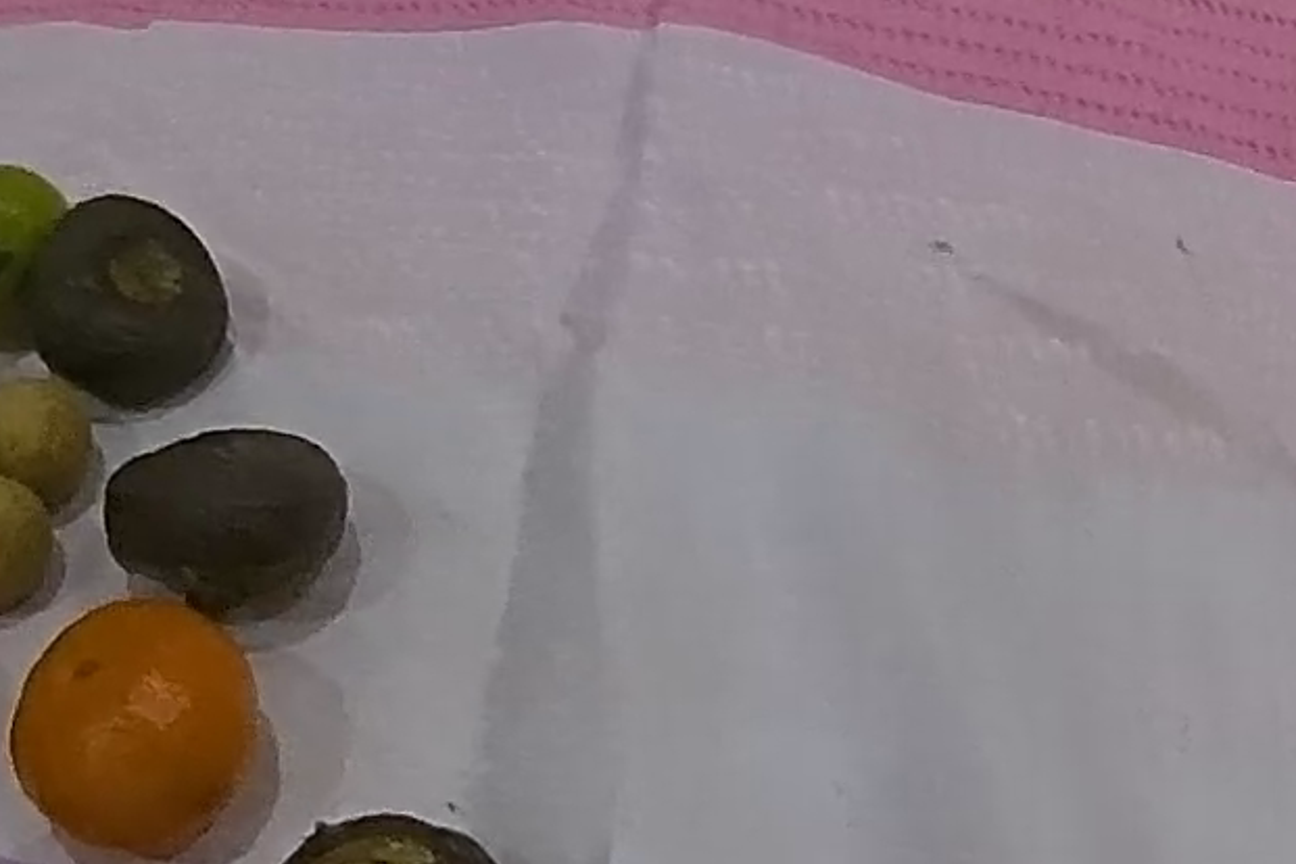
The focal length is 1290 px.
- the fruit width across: 0.036 m.
